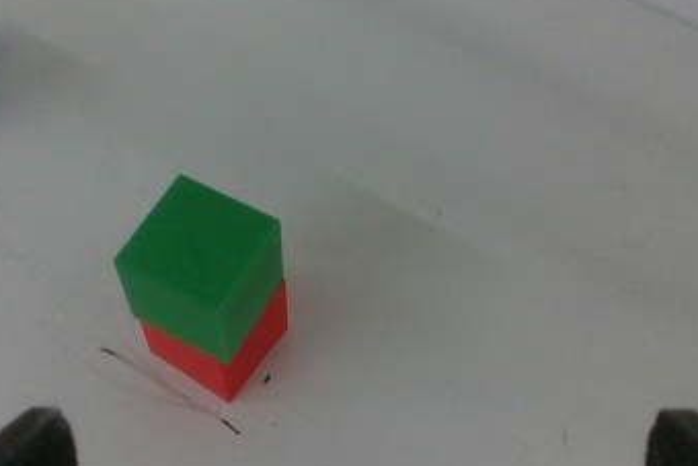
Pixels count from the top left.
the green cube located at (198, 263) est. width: 0.07 m
